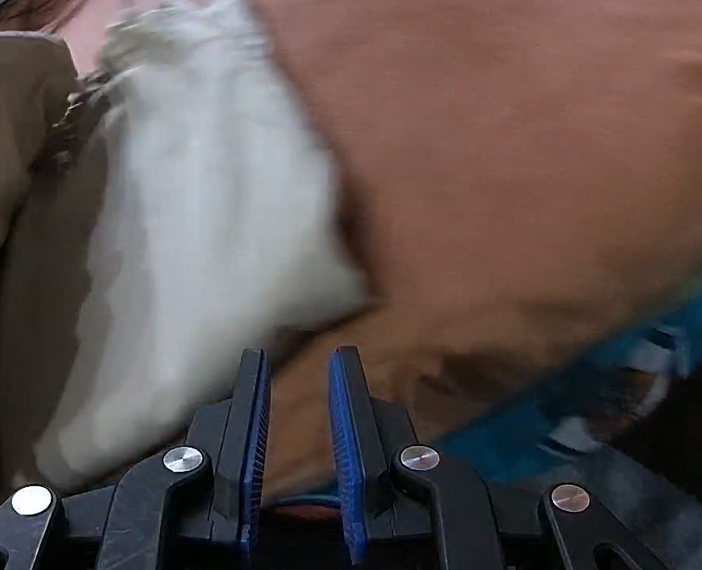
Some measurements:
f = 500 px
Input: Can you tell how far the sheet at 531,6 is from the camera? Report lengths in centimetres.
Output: 19.1 centimetres
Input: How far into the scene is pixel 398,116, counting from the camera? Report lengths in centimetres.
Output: 21.2 centimetres
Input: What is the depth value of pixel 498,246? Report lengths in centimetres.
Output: 17.2 centimetres
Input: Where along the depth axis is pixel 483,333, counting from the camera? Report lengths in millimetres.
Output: 166 millimetres
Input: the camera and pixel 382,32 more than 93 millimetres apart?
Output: yes
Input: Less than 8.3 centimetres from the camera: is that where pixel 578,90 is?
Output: no
